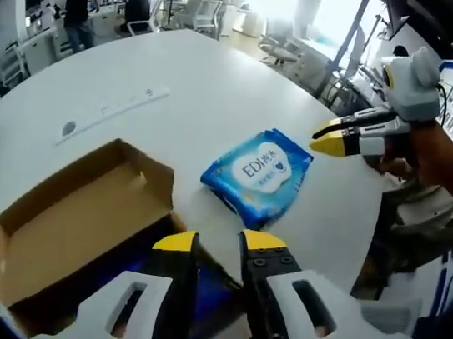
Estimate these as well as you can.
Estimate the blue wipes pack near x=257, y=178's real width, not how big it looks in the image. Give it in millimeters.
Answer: Close to 119 mm.
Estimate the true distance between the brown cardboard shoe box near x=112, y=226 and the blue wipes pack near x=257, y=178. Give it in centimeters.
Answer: Best guess: 19.4 cm.
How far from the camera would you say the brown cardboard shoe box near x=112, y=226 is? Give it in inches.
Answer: The depth is 5.3 in.
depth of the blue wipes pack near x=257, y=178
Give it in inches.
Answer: Roughly 9.7 in.
